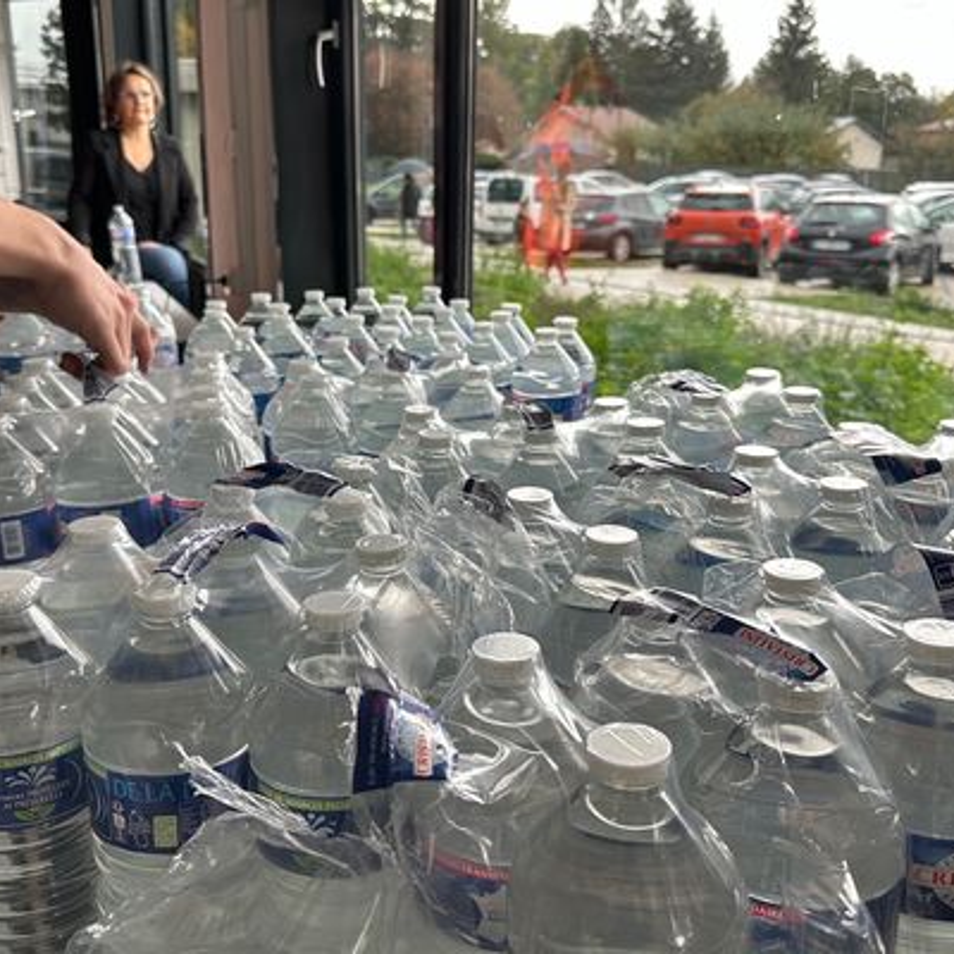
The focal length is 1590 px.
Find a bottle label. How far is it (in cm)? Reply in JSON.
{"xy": [726, 633], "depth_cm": 67.6}
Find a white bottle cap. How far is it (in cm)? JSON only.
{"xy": [628, 757], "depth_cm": 61.2}
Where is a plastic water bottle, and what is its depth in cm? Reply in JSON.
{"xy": [158, 738], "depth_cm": 73.8}
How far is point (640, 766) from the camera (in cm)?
60.8
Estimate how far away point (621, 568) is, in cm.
77.2
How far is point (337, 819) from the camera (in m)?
0.677
